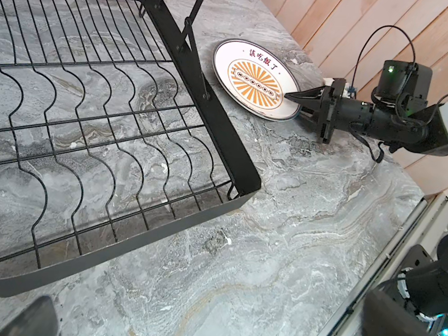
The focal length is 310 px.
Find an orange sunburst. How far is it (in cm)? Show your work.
Position in the image: (255, 84)
Edge pixels: (230, 63), (280, 103)
Span in pixels = √((280 - 230)² + (103 - 63)²) = 64 px
Physical span ≈ 12.5 cm
Depth = focal length · physical span / span in pixels = 310 · 12.5 / 64 = 60.5 cm
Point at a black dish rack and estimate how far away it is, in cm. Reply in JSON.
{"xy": [112, 158], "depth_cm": 39.4}
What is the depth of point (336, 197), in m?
0.531
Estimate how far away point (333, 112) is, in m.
0.534
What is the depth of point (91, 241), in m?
0.330
